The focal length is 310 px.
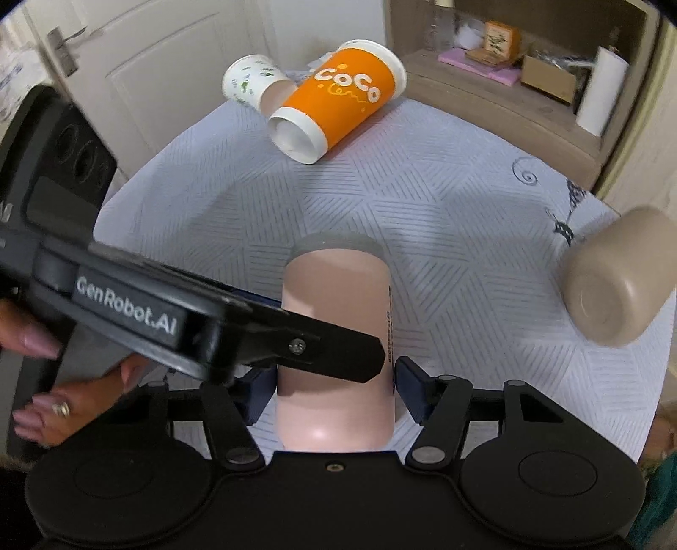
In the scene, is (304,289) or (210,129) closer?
(304,289)

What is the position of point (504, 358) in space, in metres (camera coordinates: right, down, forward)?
(0.110, 0.042, 0.180)

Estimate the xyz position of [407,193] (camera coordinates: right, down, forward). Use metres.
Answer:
(0.061, -0.083, 0.247)

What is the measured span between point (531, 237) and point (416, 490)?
234mm

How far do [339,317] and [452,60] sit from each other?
0.675 metres

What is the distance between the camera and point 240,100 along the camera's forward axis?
314mm

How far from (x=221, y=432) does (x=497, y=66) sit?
737 mm

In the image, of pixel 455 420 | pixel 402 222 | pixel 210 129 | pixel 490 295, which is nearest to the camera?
pixel 455 420

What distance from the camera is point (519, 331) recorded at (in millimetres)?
186

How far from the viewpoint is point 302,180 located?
269mm

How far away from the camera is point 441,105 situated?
1.737ft

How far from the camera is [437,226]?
0.753ft

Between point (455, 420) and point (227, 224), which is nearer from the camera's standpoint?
point (455, 420)

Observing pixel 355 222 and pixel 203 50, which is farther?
pixel 203 50

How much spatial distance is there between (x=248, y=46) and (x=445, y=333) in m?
1.443

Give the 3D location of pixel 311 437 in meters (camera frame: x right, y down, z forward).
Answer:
(-0.009, 0.058, 0.118)

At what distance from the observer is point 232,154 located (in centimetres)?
30.3

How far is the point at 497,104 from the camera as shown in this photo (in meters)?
0.439

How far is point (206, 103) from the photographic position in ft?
3.505

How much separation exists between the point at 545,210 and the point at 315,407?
247mm

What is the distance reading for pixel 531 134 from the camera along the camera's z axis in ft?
1.403

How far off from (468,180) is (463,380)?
0.702 ft

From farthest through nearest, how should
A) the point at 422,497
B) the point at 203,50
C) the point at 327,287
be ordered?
the point at 203,50 → the point at 327,287 → the point at 422,497
